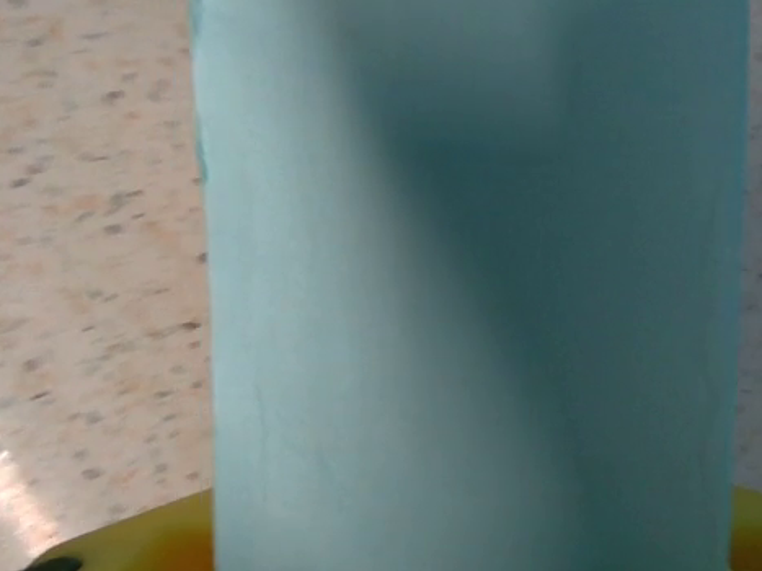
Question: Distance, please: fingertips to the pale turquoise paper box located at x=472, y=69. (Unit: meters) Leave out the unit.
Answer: 0.066

